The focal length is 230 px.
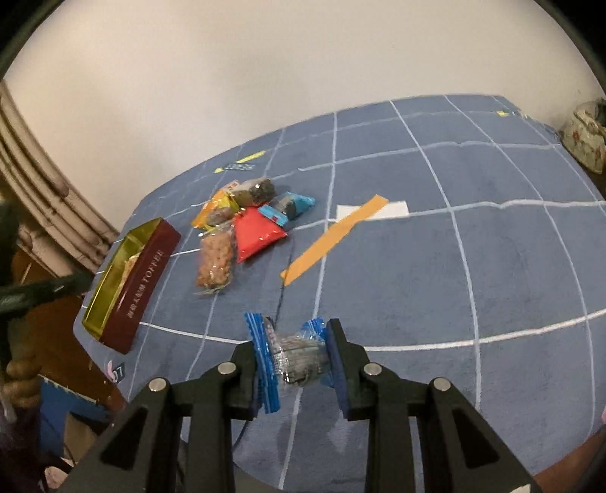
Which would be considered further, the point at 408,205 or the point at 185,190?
the point at 185,190

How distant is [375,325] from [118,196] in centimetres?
112.4

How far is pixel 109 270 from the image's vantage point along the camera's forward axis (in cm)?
37.4

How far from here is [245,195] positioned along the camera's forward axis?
11.30 inches

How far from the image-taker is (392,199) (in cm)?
22.4

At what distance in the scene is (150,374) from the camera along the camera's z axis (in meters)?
0.219

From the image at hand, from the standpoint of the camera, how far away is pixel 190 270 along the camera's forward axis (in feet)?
0.984

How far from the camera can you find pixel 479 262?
0.146 metres

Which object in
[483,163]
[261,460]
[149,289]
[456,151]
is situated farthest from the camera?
[149,289]

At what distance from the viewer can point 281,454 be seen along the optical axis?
12.6 centimetres

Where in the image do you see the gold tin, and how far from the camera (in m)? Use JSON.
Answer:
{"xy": [148, 273], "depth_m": 0.311}

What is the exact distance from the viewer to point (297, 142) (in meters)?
0.406

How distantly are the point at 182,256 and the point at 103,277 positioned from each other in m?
0.232

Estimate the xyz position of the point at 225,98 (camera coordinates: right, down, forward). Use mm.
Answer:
(-177, -396, 443)

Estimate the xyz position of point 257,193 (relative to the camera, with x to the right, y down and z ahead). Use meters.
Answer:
(-0.052, -0.087, 0.282)

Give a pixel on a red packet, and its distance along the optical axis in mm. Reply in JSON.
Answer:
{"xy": [255, 235], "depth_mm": 257}

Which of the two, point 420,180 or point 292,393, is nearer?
point 292,393

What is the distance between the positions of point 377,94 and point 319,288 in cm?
44.9

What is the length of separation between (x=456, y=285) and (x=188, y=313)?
27.5cm
